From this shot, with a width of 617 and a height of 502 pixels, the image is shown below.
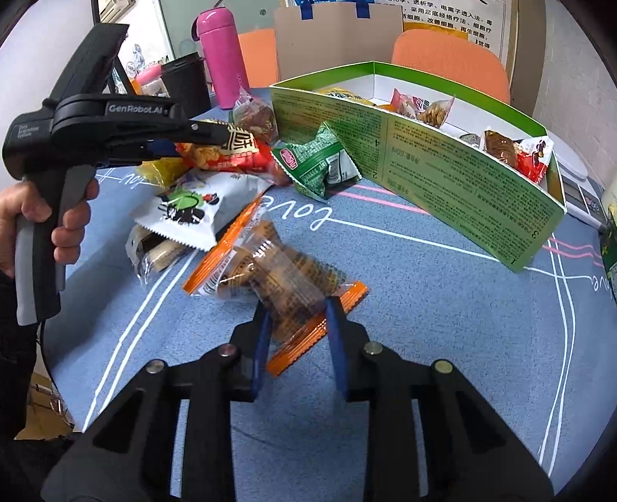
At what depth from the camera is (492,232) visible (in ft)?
0.43

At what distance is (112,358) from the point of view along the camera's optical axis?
117 millimetres

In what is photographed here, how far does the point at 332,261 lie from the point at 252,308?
0.194 feet

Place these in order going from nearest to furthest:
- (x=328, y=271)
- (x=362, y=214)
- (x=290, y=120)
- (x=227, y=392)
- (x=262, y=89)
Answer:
(x=227, y=392)
(x=328, y=271)
(x=362, y=214)
(x=290, y=120)
(x=262, y=89)

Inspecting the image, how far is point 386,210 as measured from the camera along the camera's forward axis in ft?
0.58

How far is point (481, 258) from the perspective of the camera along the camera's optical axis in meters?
0.14

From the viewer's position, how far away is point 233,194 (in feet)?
0.52

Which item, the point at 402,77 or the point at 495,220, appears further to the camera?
the point at 402,77

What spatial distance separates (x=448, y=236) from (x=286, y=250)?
12.1cm

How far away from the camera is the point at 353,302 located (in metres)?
0.13

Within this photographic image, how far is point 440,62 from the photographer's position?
1.318ft

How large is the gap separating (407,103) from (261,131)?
6.09 inches

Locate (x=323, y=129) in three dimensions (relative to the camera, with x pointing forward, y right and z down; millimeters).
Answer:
(170, 12, -95)

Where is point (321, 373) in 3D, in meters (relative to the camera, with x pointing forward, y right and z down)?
(0.114, 0.007, 0.064)

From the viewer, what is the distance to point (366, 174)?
0.20 m

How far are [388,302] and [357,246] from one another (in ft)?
0.15

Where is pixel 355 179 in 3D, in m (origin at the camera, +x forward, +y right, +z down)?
(0.200, 0.042, -0.062)

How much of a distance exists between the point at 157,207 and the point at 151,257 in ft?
0.13

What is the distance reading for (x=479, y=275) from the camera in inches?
5.33

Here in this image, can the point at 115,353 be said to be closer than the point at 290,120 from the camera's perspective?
Yes

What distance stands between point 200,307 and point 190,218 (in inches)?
2.30

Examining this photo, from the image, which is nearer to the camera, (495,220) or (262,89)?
(495,220)

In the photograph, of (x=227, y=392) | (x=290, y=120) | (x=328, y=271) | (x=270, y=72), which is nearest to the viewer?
(x=227, y=392)
